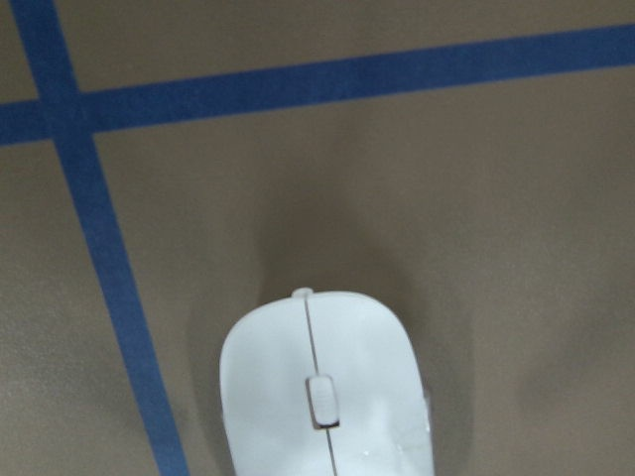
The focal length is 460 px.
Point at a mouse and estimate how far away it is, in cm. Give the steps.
Pixel: (322, 394)
Endpoints: (220, 381), (421, 381)
Size in pixels = 421 - 220 = 201 px
Actual size ≈ 5.6 cm
Distance = focal length · actual size / size in pixels = 460 · 5.6 / 201 = 12.8 cm
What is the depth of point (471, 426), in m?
0.162
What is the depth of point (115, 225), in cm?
12.7
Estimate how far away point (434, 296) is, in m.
0.142
